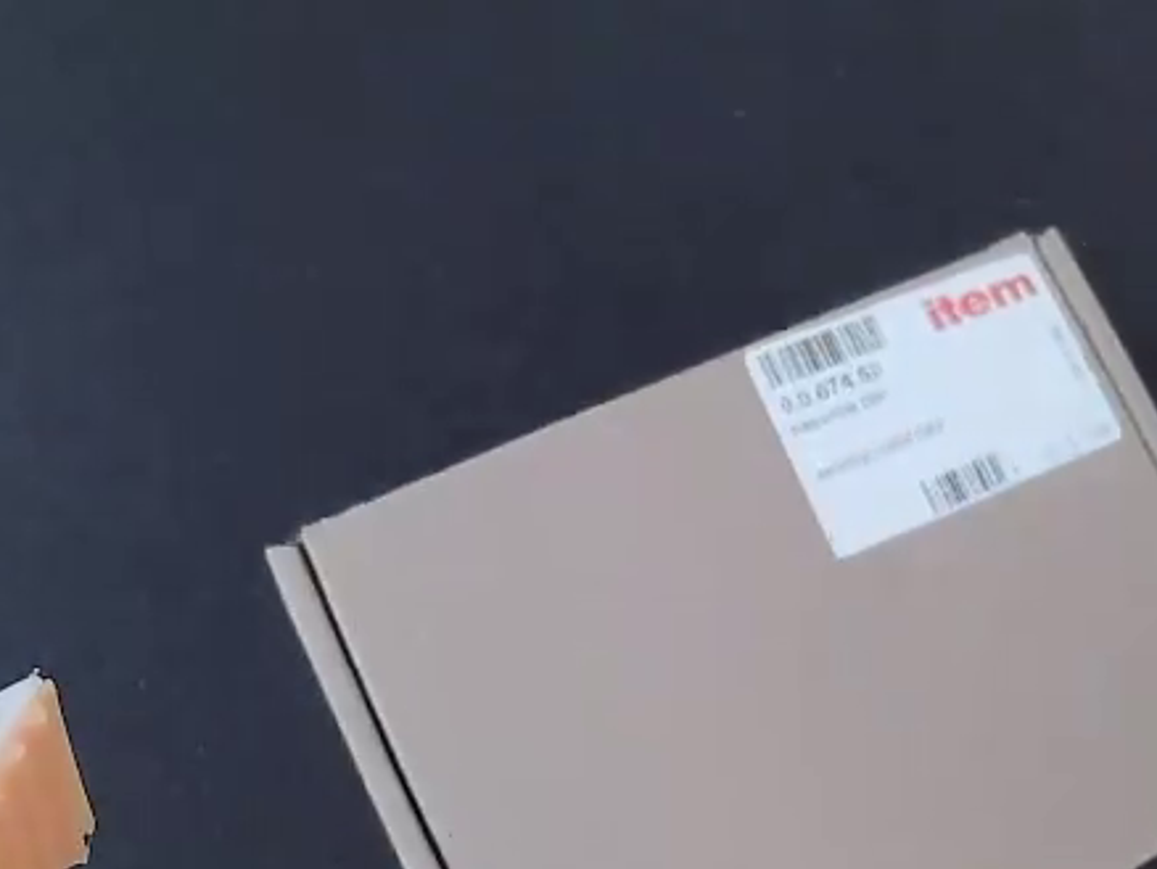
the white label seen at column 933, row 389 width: 4 centimeters
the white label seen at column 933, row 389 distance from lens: 28 centimeters
